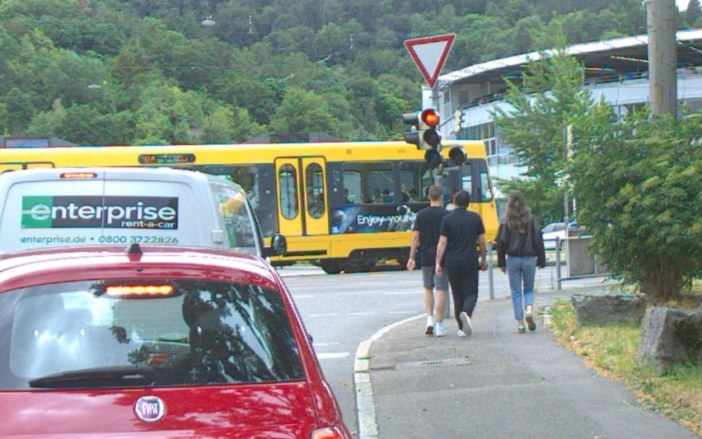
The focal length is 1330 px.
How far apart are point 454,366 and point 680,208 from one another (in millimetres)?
6204

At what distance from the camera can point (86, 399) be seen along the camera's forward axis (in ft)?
13.6

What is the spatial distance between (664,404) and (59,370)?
268 inches

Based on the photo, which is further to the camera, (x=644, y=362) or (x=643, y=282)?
(x=643, y=282)

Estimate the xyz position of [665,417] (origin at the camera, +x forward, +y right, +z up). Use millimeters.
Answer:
(9572, 2267, -1368)

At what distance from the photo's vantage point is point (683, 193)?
17.7 m

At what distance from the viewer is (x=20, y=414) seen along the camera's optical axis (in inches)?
161

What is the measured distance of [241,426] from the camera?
4147mm

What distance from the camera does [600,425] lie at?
942 cm

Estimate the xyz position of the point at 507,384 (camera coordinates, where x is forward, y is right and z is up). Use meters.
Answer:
(11.70, 1.39, -1.38)

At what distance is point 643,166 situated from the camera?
18.1 meters

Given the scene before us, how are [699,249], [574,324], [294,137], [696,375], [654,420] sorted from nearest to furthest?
[654,420]
[696,375]
[574,324]
[699,249]
[294,137]

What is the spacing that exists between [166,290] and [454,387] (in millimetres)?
7487

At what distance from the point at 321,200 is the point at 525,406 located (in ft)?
84.5

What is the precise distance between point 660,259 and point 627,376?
7979 mm

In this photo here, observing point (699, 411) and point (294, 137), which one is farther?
point (294, 137)

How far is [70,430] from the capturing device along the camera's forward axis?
4.03 metres

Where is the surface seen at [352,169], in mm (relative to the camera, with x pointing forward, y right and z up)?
(38969, 48, 1397)

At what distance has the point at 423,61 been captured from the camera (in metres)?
19.9

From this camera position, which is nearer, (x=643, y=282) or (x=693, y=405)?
(x=693, y=405)

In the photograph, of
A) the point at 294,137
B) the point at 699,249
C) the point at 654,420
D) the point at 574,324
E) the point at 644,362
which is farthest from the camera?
the point at 294,137

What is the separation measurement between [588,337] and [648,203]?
3.74m

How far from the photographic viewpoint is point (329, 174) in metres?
36.1
